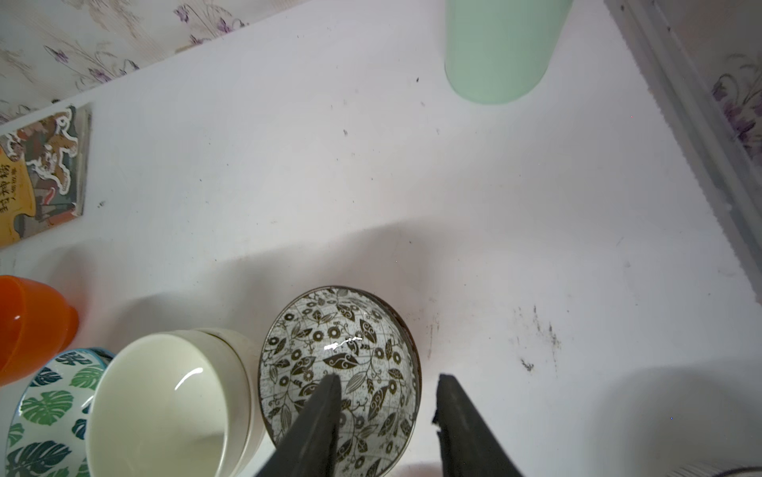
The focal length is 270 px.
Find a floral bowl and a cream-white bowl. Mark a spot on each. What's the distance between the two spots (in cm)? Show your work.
Floral bowl: pixel (337, 332), depth ≈ 22.6 cm
Cream-white bowl: pixel (170, 413), depth ≈ 21.2 cm
Gap across the image ≈ 14.2 cm
Depth gap = 22.6 - 21.2 = 1.4 cm
Total distance = √(gap across the image² + depth gap²) = √(14.2² + 1.4²) = 14.3 cm
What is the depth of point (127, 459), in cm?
19.1
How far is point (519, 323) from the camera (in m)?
0.23
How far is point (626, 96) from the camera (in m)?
0.25
